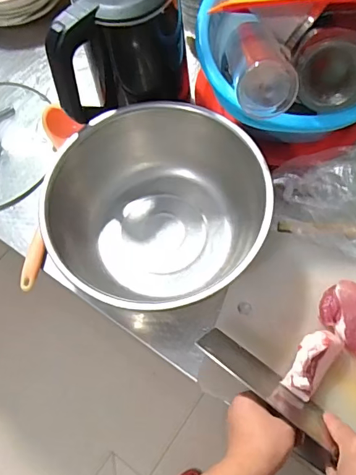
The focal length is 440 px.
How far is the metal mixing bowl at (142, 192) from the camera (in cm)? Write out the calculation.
Opposite edges: (39, 205), (273, 205)
Actual size ≈ 32.0 cm
Apparent size = 273 - 39 = 234 px
Depth = focal length · actual size / apparent size = 440 · 32.0 / 234 = 60.2 cm
